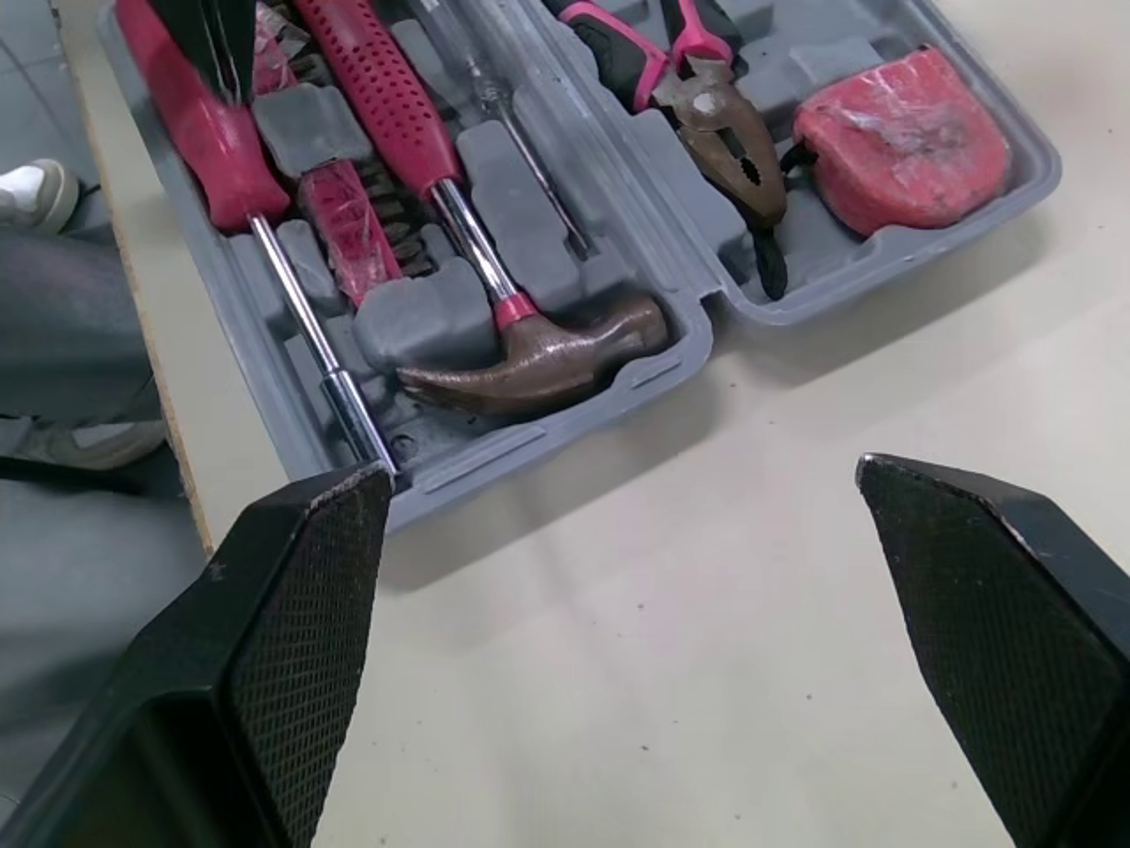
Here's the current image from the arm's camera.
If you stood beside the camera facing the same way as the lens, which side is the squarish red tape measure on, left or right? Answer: Right
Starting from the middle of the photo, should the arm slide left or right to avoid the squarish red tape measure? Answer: Left
